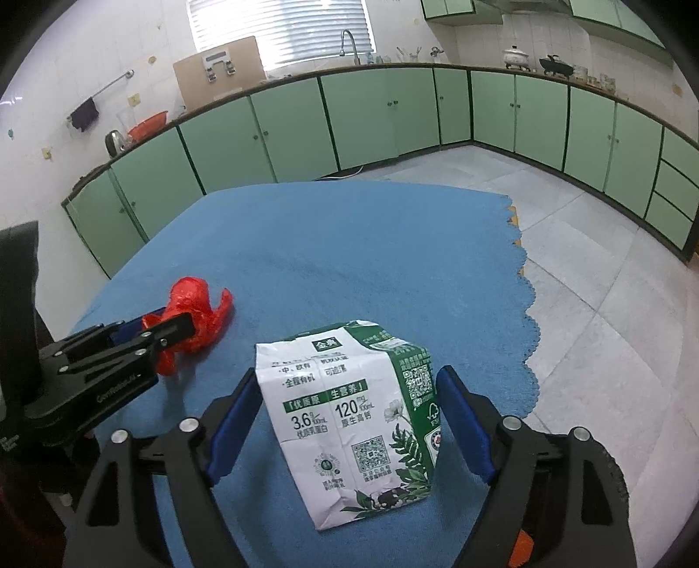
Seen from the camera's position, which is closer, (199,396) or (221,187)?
(199,396)

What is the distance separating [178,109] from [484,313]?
209.9cm

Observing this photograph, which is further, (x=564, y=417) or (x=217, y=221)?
(x=564, y=417)

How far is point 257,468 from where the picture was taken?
0.120 metres

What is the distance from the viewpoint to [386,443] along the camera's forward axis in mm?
96

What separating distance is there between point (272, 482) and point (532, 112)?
2305 millimetres

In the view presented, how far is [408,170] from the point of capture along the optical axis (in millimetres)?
1659

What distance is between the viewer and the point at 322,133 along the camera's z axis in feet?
4.717

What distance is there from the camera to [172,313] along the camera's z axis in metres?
0.166

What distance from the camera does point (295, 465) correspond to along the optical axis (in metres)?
0.089

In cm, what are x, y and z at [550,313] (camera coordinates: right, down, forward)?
(65.5, 5.2, 69.9)

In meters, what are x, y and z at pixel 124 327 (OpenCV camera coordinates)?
(-0.163, 0.022, 0.143)

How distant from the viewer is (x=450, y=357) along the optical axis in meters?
0.143

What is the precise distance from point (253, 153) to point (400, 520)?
1.663m

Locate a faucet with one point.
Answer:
[356,57]

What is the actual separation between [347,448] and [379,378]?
0.102 feet

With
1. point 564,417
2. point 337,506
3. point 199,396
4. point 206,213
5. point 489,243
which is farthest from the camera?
point 564,417

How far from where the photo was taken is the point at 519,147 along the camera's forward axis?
1.562 meters
